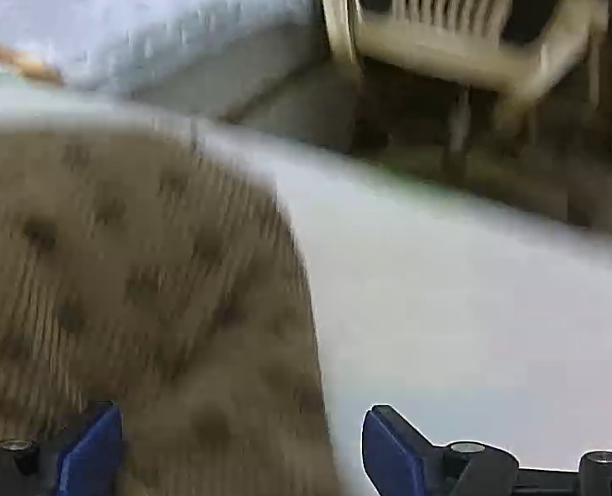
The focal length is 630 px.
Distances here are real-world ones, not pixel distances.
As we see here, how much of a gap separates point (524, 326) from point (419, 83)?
0.796 meters

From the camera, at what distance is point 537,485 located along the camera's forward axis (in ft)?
0.292

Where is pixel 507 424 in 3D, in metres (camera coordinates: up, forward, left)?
(-0.062, 0.210, -0.073)

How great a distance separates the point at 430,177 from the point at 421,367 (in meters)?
1.099

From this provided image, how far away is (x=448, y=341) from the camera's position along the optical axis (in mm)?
246

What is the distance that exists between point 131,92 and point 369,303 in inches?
19.45

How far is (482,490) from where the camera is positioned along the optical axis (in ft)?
0.272

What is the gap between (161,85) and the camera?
2.307ft

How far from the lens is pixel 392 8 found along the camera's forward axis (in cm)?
97.3

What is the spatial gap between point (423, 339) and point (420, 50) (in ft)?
2.679

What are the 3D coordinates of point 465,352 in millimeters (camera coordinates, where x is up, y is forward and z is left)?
(-41, 241, -64)

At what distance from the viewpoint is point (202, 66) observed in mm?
768

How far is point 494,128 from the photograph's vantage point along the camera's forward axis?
0.958m

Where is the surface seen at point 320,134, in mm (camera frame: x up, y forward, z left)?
(217, 1186, -29)

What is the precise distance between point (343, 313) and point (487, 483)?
17.4 centimetres

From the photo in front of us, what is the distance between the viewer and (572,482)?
0.090 metres

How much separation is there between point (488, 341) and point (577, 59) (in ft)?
2.563

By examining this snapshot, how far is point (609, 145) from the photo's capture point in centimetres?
166.8
